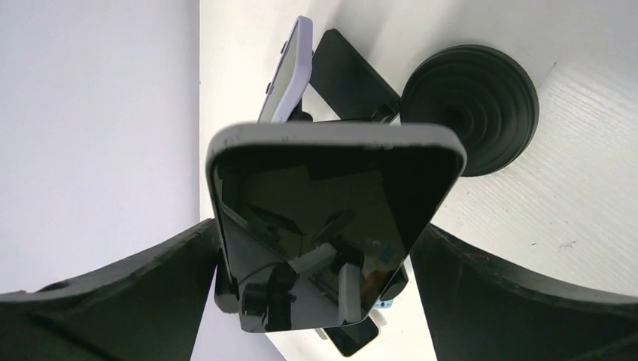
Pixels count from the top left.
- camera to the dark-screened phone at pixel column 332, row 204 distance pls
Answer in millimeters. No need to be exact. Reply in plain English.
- 93 millimeters.
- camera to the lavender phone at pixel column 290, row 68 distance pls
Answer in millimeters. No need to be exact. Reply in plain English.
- 248 millimeters.
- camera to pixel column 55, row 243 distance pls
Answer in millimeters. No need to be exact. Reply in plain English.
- 595 millimeters.
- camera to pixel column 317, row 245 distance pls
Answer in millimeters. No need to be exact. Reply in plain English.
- 107 millimeters.
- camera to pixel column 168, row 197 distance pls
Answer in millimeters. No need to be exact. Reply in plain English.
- 750 millimeters.
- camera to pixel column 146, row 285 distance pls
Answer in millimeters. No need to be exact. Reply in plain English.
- 82 millimeters.
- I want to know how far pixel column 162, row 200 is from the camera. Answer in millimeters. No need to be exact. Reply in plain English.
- 743 millimeters or so.
